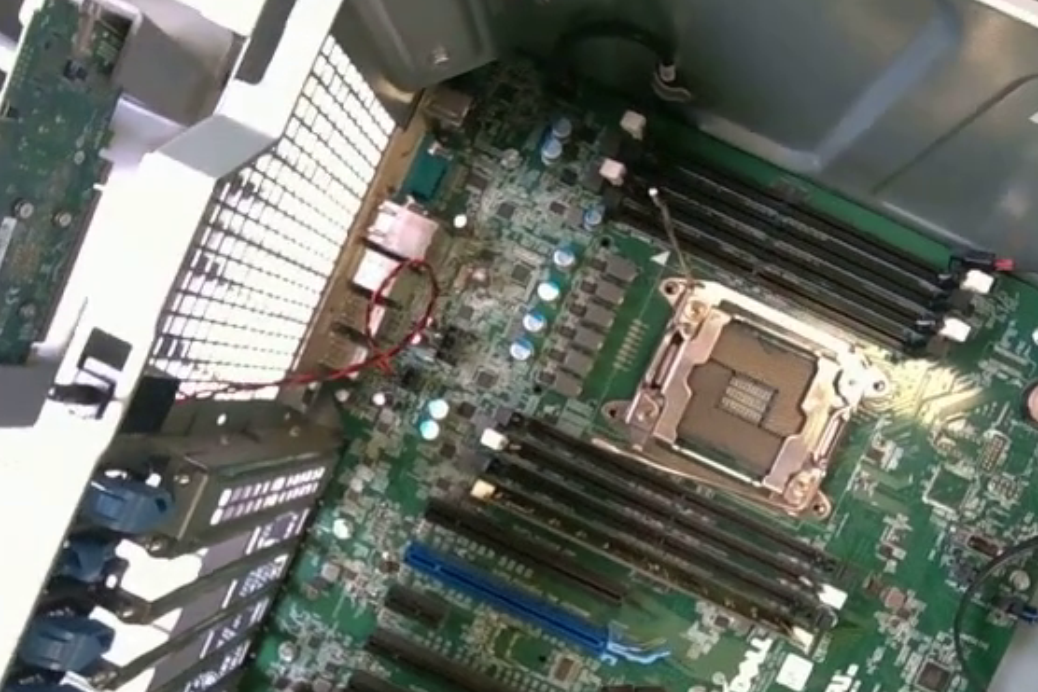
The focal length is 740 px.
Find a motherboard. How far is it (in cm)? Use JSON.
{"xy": [534, 437], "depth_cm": 30.2}
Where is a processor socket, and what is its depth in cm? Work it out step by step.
Position in the image: (743, 398)
Opposite edges: (652, 359), (839, 440)
Span in pixels = sqrt((839 - 652)^2 + (440 - 359)^2) = 204 px
Real span: about 8.2 cm
Depth = focal length * real span / span in pixels = 740 * 8.2 / 204 = 29.7 cm
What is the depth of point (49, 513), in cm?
15.8
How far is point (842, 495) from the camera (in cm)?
30.1
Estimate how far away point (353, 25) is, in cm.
20.8
